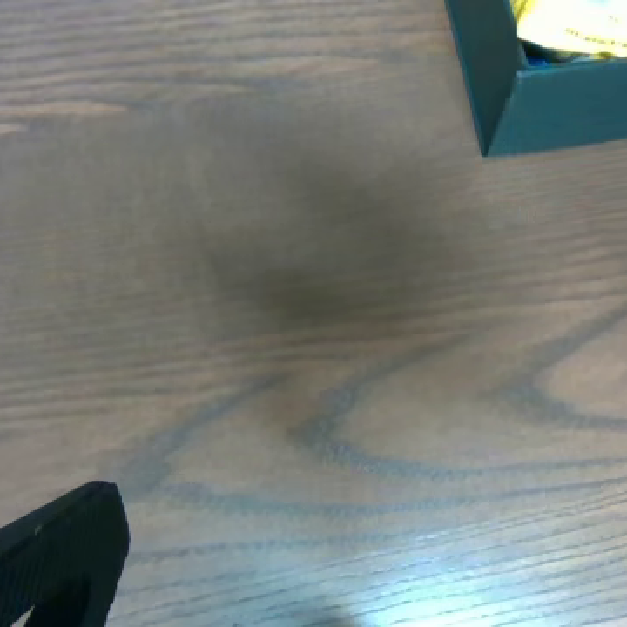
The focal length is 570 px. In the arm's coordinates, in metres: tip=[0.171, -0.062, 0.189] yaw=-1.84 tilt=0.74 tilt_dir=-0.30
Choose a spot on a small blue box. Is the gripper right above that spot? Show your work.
Small blue box: at (561, 105)
Spot straight below the gripper: (366, 490)
Gap right in the image: about 0.099 m
Gap up in the image: about 0.197 m
Image right, in the arm's axes = (cos(yaw), sin(yaw)) = (cos(-1.84), sin(-1.84)) = (-0.266, -0.964)
Image up, in the arm's axes = (-sin(yaw), cos(yaw)) = (0.964, -0.266)
Move = gap right * image right + gap up * image up = 0.099 * (-0.266, -0.964) + 0.197 * (0.964, -0.266) = (0.164, -0.148) m
New position = tip + move = (0.171, -0.062) + (0.164, -0.148) = (0.335, -0.210) m
Distance to move = sqrt(0.164^2 + (-0.148)^2) = 0.221 m
Lined up (within 0.02 m)? 0.221 >= 0.02, so no
